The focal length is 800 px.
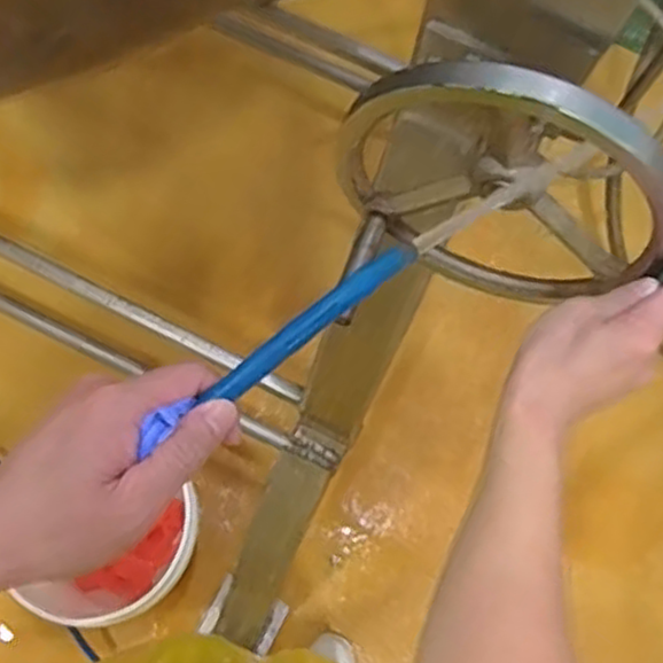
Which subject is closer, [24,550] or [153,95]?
[24,550]

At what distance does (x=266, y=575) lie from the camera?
118.0 cm

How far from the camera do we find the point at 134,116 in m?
1.718

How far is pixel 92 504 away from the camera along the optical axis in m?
0.337

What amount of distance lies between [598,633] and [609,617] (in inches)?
1.38

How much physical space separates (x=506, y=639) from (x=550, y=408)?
0.463 ft

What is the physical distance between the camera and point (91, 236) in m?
1.724

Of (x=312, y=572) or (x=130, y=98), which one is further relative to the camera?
(x=130, y=98)

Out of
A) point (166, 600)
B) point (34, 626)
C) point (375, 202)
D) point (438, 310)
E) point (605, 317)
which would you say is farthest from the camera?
point (438, 310)

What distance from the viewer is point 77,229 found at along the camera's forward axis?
5.611 feet

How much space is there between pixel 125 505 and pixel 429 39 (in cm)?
40.6

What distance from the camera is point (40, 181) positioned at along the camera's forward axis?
167.1cm

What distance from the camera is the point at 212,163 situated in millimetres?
1575

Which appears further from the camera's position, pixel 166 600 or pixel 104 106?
pixel 104 106

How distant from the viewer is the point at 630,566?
1.458 m

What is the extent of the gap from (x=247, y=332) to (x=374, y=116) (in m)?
1.015

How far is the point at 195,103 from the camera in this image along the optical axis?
175.0 centimetres

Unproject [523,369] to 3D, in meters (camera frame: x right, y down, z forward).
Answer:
(0.122, 0.024, 0.512)

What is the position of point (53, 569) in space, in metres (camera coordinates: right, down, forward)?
(-0.119, 0.101, 0.339)

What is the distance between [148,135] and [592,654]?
1.355 m

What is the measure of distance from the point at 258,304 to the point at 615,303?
1.035m

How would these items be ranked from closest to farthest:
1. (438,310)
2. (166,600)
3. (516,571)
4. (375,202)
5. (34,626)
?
(516,571) → (375,202) → (34,626) → (166,600) → (438,310)

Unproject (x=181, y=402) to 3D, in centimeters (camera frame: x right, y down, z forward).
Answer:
(-6.8, 3.2, 36.2)
